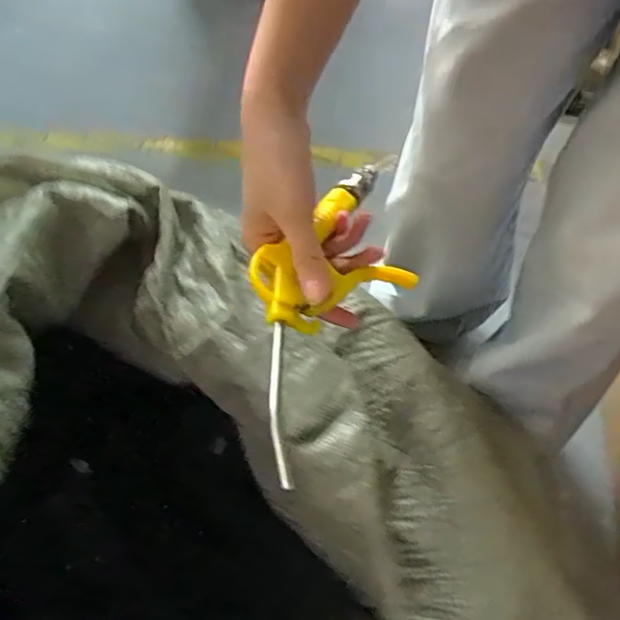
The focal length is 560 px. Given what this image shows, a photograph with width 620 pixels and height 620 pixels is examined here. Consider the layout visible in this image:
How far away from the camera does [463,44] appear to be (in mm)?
451

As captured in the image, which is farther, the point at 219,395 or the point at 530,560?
the point at 530,560

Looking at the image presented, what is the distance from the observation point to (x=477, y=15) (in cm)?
43.6

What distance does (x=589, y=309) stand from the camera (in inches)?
19.75

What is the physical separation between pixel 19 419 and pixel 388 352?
37.0cm

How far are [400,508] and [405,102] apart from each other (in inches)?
20.97

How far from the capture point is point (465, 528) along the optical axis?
1.924ft

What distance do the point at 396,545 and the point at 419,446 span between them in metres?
0.105

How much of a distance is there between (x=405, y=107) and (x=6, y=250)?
54.9 centimetres

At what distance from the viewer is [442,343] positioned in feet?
3.008

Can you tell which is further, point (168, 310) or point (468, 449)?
point (468, 449)

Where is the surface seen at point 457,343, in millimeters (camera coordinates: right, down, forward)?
(243, 56, 928)

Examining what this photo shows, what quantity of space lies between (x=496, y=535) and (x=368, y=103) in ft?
1.795

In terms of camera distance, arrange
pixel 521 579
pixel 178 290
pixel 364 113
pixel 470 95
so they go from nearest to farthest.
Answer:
pixel 470 95, pixel 178 290, pixel 521 579, pixel 364 113

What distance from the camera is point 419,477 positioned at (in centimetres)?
60.1

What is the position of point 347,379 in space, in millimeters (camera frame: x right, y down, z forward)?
(37, 68, 551)

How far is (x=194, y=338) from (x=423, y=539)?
32.2 centimetres

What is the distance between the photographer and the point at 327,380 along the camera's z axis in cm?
54.2

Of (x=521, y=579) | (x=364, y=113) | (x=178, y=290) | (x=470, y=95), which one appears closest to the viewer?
(x=470, y=95)

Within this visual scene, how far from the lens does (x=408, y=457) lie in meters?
0.603

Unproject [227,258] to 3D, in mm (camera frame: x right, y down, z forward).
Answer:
(-78, -49, 532)

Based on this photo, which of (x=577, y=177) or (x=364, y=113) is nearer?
(x=577, y=177)

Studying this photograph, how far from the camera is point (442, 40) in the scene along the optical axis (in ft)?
1.544
